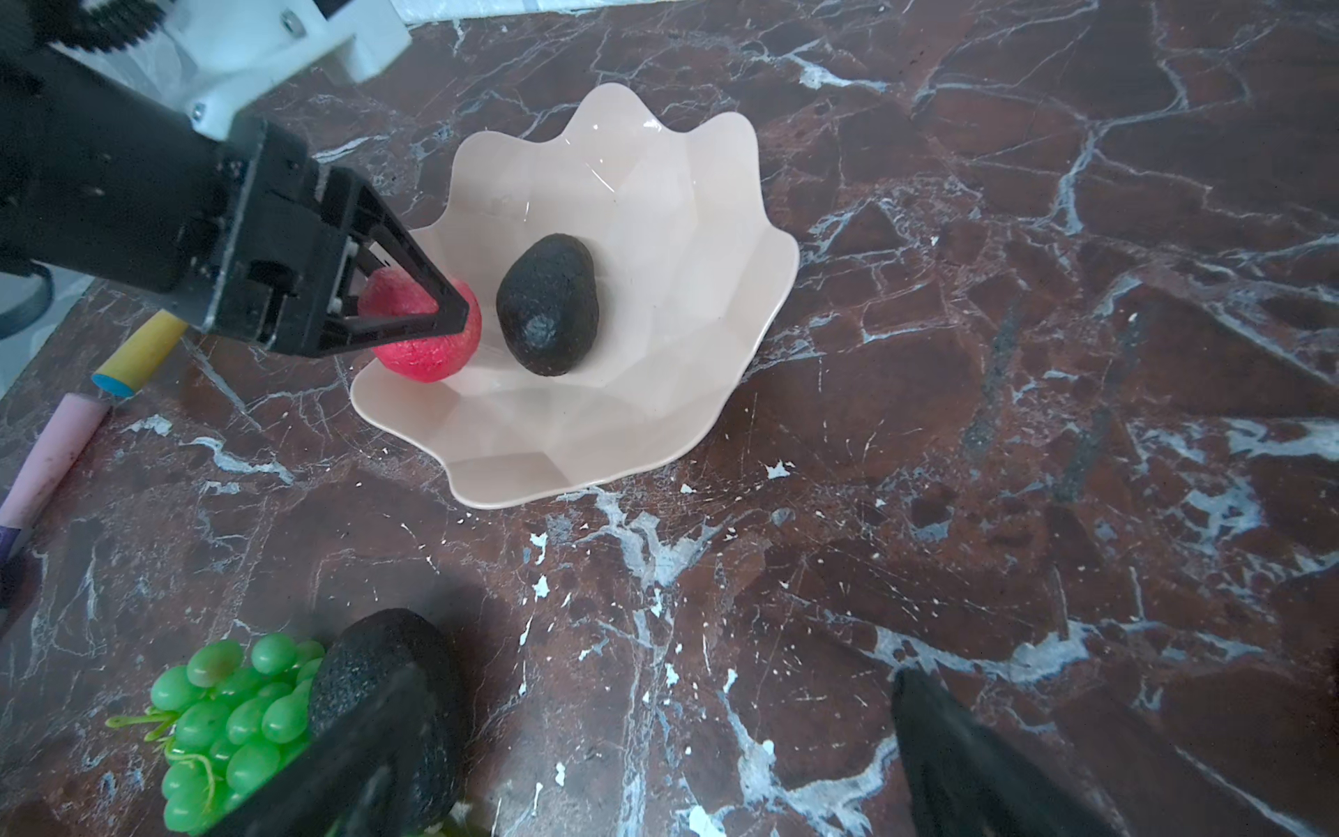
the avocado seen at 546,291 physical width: 5.7 centimeters
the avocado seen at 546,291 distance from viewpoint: 26.1 centimeters
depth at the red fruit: 23.3 centimeters
